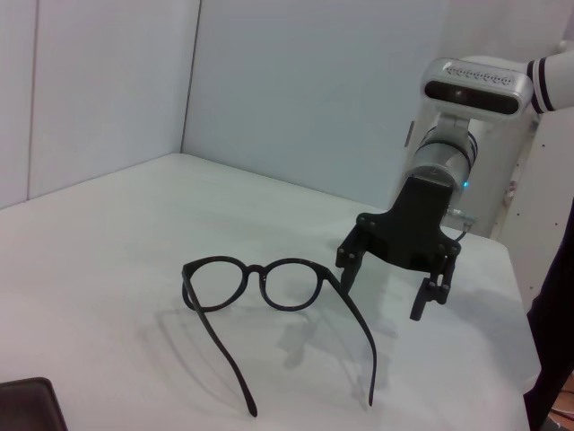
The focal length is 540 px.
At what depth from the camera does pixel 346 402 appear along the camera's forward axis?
1.389ft

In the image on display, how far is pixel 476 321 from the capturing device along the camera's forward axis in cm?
60.1

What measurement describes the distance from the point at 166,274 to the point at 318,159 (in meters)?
0.445

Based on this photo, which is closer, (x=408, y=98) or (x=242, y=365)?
(x=242, y=365)

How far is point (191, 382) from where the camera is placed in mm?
410

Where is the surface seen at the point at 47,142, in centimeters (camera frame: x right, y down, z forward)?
(-27.7, -9.0, 65.6)

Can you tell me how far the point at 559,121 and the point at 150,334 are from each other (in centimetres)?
184.4

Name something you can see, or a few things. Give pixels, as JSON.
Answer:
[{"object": "black glasses", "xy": [261, 270]}]

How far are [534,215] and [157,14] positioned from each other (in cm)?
168.4

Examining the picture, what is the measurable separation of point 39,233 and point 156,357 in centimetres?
24.6

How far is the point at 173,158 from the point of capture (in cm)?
96.7

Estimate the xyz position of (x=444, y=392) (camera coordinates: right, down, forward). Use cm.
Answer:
(13.7, 14.7, 46.2)

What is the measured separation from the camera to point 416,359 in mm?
501

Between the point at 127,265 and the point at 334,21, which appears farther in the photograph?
the point at 334,21

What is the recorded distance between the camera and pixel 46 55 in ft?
1.985

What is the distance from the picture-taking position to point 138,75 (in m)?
0.801

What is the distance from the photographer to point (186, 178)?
34.45 inches

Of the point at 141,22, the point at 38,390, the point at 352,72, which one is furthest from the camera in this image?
the point at 352,72
